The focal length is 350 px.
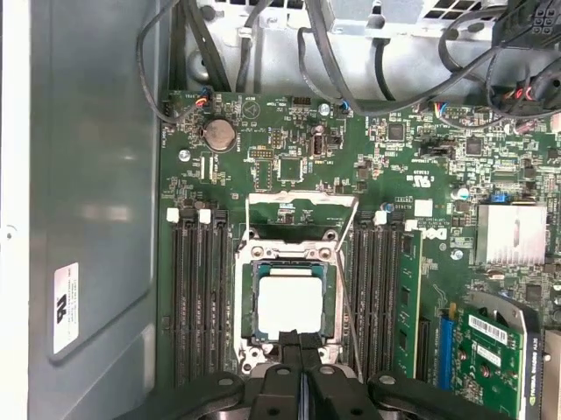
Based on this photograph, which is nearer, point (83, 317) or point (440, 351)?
point (83, 317)

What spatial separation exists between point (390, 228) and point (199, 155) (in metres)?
0.14

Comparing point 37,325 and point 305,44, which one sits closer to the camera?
point 37,325

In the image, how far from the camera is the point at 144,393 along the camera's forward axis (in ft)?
0.78

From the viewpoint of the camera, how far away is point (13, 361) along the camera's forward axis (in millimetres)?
91

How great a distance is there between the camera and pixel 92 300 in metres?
0.15

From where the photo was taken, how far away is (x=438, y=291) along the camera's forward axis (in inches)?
10.00

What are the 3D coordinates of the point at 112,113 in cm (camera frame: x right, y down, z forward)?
(-8.0, -4.8, 16.5)

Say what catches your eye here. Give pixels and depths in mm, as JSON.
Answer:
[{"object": "graphics card", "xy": [500, 346], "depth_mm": 197}, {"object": "motherboard socket", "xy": [247, 344], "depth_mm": 243}, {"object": "cpu", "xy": [291, 302], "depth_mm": 238}, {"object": "heat sink", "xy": [510, 234], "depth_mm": 244}]

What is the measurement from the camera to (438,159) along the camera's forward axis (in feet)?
0.82

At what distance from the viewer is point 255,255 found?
237 mm

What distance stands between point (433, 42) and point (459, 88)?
0.04m

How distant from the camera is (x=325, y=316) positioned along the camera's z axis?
0.809 ft

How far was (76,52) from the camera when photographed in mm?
128

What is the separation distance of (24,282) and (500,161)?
0.29 m

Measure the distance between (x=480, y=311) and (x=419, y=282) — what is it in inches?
1.73

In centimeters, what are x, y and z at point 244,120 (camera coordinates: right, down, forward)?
(-2.5, -6.5, 24.1)

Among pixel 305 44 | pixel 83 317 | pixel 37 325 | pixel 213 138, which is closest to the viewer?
pixel 37 325
